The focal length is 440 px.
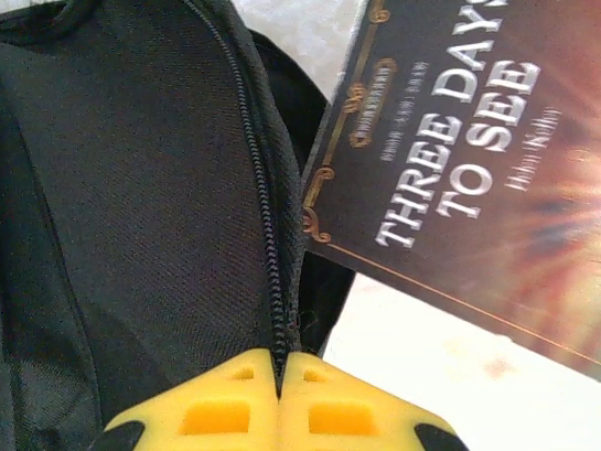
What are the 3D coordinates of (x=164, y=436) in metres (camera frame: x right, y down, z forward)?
(-0.019, 0.030, 0.061)

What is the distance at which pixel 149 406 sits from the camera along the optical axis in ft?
0.224

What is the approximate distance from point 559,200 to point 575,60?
0.049 m

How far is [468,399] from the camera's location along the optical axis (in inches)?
13.94

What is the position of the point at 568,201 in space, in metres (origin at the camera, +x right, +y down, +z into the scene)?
(0.098, -0.009, 0.163)

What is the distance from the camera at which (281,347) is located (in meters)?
0.101

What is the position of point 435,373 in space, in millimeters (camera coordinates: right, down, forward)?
(107, 118, 354)

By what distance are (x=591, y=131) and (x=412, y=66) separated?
6.9 centimetres

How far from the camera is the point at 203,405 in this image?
0.235 feet

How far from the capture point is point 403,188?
18.9cm

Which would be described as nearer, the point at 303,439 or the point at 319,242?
the point at 303,439

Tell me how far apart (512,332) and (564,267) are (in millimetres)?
31

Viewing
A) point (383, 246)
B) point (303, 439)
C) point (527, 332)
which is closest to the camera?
point (303, 439)

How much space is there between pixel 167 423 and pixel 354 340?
0.300 meters

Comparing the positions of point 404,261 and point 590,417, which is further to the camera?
point 590,417

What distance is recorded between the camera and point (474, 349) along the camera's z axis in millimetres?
363

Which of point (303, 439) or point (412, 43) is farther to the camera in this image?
point (412, 43)

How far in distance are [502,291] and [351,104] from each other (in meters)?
0.100

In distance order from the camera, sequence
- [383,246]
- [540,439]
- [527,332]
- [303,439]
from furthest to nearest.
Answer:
[540,439] → [383,246] → [527,332] → [303,439]

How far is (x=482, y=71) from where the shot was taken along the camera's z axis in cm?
16.9

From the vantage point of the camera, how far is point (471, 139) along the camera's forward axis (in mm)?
174

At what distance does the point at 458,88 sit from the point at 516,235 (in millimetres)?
62

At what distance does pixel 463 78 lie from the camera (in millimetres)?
172
